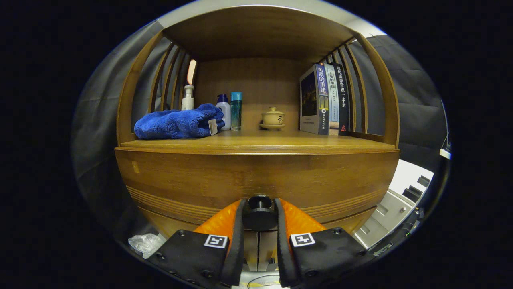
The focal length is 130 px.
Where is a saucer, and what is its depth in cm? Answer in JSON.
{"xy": [271, 127], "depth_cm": 42.5}
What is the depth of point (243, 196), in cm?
15.5
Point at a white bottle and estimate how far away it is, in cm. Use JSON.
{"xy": [223, 104], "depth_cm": 40.8}
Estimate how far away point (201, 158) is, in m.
0.144
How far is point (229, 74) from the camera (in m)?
0.456
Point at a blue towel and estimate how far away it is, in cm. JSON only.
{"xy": [173, 123], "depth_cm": 18.6}
